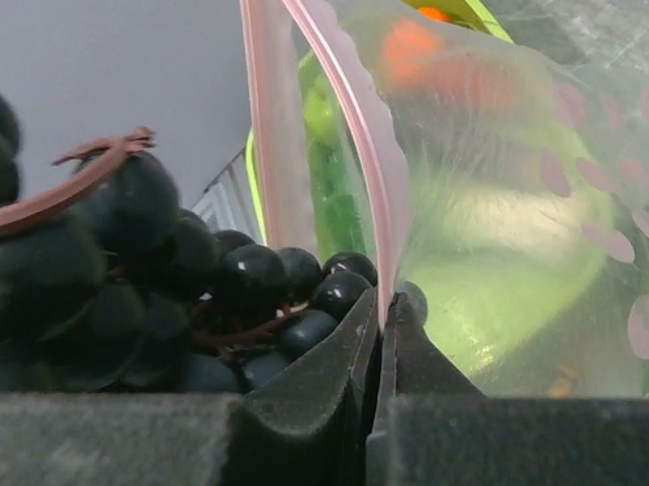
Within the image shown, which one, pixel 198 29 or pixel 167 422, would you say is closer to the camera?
pixel 167 422

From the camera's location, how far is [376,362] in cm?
9.8

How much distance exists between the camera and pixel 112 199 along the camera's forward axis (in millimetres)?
118

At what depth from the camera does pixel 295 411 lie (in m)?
0.07

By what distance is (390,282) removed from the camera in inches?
5.18

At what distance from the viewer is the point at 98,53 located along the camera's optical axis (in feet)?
1.92

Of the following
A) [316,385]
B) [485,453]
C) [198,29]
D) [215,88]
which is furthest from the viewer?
[215,88]

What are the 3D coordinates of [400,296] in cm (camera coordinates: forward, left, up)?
(13.2, -1.8, -1.2)

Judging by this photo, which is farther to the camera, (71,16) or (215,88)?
(215,88)

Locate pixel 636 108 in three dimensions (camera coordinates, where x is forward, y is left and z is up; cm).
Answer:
(39.7, -23.5, 10.2)

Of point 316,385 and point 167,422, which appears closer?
point 167,422

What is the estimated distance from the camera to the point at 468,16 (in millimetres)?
490

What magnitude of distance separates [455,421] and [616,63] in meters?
0.49

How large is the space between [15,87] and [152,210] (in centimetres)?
55.2

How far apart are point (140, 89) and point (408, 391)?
617mm

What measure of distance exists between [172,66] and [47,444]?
0.63 meters

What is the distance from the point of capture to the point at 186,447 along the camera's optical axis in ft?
0.11

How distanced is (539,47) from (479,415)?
52.2 cm

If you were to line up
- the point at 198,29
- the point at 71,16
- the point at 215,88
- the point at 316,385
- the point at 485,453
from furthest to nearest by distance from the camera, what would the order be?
1. the point at 215,88
2. the point at 198,29
3. the point at 71,16
4. the point at 316,385
5. the point at 485,453

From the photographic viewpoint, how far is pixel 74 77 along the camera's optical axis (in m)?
0.60

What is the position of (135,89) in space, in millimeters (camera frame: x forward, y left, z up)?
(630, 196, 162)

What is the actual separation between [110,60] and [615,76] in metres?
0.48

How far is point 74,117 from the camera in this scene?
0.63 metres
